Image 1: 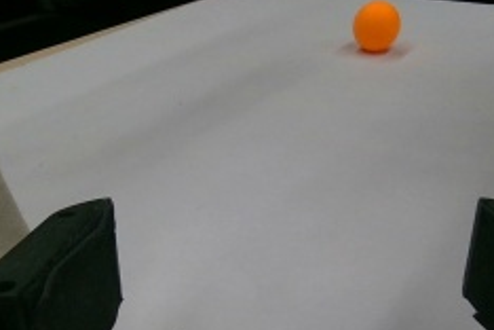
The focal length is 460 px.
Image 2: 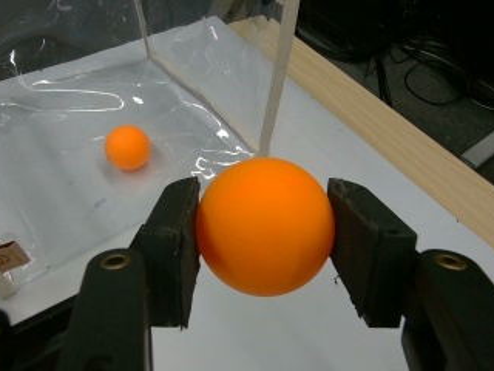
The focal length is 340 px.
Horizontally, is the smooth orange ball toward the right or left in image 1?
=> right
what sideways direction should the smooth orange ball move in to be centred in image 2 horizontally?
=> right
